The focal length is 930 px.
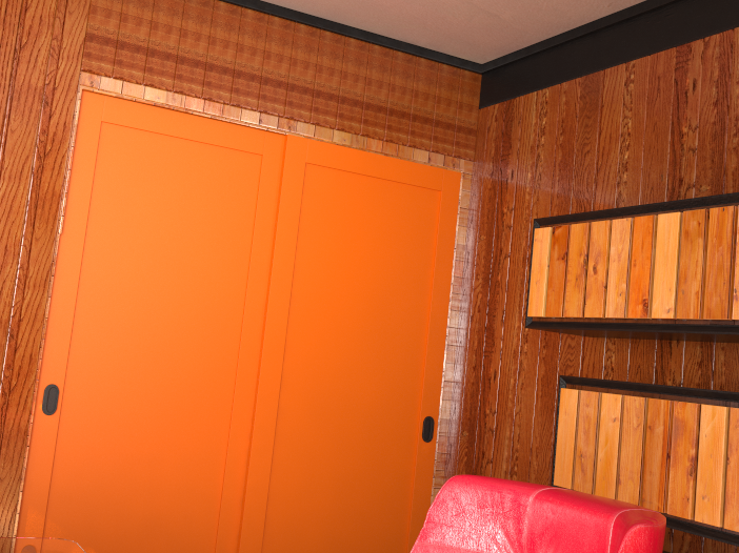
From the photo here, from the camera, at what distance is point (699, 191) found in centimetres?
310

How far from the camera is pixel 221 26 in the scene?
12.0 feet

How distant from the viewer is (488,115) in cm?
419

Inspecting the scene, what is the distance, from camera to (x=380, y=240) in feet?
13.2

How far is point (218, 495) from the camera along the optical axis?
3.66m

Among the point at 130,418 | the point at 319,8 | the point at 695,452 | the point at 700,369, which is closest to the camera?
the point at 695,452

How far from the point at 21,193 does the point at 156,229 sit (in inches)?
20.7

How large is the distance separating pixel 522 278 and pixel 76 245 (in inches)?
69.4

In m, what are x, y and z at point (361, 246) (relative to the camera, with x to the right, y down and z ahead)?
(-0.03, -0.13, 3.97)

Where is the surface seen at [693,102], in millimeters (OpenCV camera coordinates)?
(1083, -585, 3167)

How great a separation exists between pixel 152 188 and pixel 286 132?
2.00 ft

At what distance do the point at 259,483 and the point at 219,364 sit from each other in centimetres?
50

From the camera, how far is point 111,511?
3449 millimetres

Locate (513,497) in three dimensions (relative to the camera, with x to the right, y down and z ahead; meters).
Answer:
(0.30, 0.47, 2.02)

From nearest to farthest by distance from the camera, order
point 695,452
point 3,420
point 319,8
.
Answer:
point 695,452
point 3,420
point 319,8

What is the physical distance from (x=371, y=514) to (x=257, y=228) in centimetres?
129

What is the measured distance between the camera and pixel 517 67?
13.3 feet

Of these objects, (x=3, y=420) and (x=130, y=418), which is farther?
(x=130, y=418)

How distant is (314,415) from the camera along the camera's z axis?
3838 mm

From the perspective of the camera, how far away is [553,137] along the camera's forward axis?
3.78 meters

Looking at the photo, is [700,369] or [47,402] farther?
[47,402]

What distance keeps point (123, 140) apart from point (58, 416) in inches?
41.7

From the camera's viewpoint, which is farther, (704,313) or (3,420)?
(3,420)
